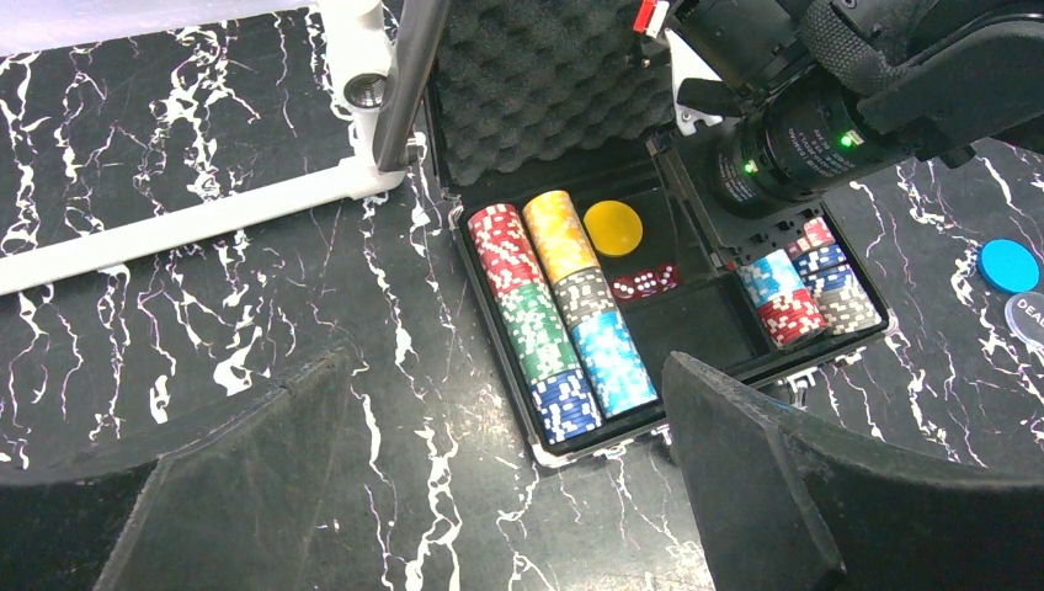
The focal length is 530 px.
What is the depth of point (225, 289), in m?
0.411
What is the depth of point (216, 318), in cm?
40.3
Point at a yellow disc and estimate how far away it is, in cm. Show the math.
Pixel: (611, 218)
Edges: (602, 202), (627, 254)
Apparent span = √((627 - 602)² + (254 - 202)²) = 58 px
Physical span ≈ 4.9 cm
Depth = focal length · physical span / apparent span = 530 · 4.9 / 58 = 44.8 cm
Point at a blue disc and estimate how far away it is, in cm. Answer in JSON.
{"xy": [1010, 267], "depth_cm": 45.8}
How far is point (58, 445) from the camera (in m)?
0.366
